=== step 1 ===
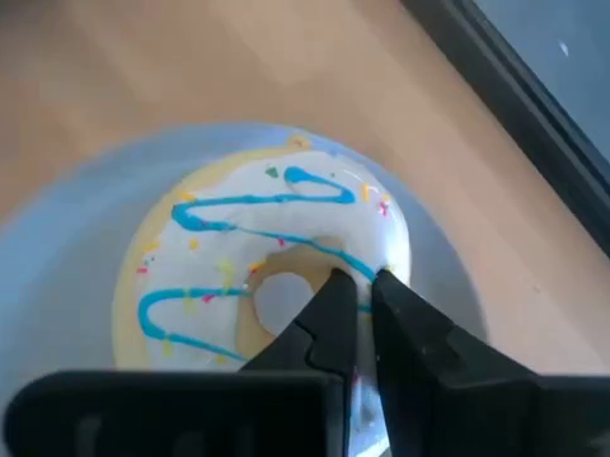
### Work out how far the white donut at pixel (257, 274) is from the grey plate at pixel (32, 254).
96 mm

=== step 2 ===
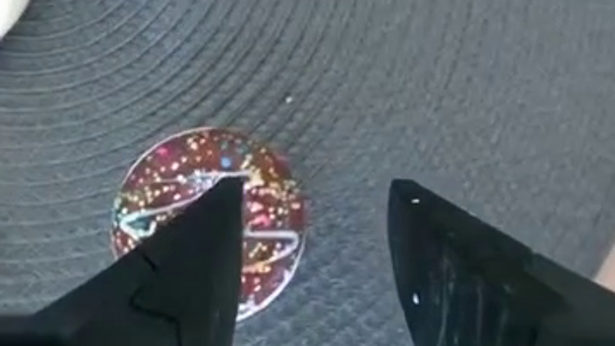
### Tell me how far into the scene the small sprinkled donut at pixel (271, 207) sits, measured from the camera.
136 mm

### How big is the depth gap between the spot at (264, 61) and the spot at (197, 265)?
85 mm

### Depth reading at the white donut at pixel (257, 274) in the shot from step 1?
103 mm

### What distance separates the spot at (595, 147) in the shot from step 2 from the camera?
156 mm

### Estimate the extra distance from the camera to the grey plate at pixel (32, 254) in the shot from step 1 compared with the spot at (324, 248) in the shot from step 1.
45 mm

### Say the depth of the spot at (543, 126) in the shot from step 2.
156 mm

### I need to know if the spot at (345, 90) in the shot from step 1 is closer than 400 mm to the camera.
yes

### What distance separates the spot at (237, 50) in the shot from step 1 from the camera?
199 mm

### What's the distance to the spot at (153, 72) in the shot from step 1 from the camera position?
184 mm

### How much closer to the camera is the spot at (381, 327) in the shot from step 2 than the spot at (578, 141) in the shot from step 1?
84 mm

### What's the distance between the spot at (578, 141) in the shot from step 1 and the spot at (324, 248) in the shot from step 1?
210 mm

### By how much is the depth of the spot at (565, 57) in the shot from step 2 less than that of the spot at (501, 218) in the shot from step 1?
60 mm

